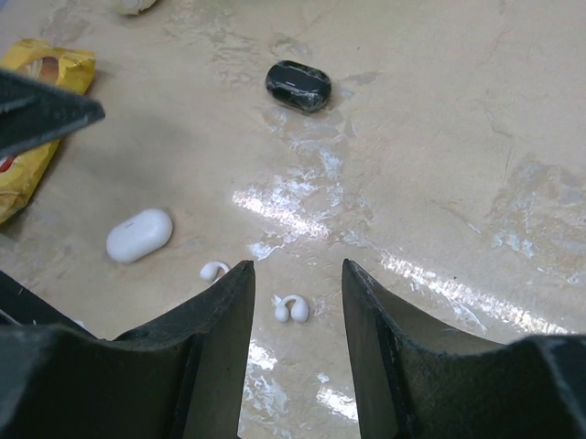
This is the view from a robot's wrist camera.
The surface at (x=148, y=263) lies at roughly 34.5 cm from the camera.
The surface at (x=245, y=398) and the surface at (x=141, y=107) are 32.4 cm apart.
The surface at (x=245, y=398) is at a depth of 28.8 cm.
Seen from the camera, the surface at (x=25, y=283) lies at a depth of 37.6 cm.
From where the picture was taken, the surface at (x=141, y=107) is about 40.2 cm away.
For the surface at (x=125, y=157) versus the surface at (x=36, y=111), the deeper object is the surface at (x=125, y=157).
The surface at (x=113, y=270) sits 35.3 cm from the camera.
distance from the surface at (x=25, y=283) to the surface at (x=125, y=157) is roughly 17.0 cm
